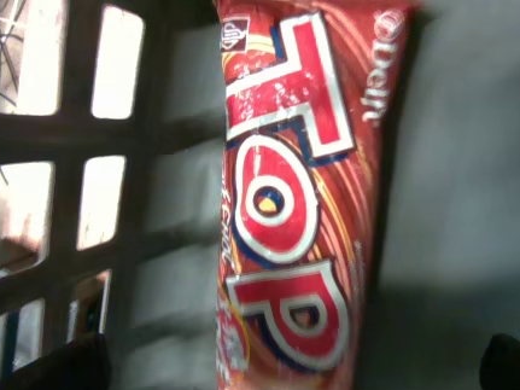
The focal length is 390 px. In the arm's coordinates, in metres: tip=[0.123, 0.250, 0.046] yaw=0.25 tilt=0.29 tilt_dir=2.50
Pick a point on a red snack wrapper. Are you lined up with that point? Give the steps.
Red snack wrapper: at (311, 50)
Where the gripper would land: (296, 332)
Offset right in the picture ≈ 0.003 m
Offset up in the picture ≈ 0.072 m
Picture right, in the arm's axes = (cos(yaw), sin(yaw)) = (cos(0.25), sin(0.25)) = (0.969, 0.247)
Picture up, in the arm's axes = (-sin(yaw), cos(yaw)) = (-0.247, 0.969)
Move = offset right * picture right + offset up * picture up = 0.003 * (0.969, 0.247) + 0.072 * (-0.247, 0.969) = (-0.015, 0.071) m
Goal = tip + move = (0.123, 0.250) + (-0.015, 0.071) = (0.108, 0.321) m
Length of the move = sqrt((-0.015)^2 + 0.071^2) = 0.073 m
Lined up (within 0.02 m)? 0.073 >= 0.02, so no
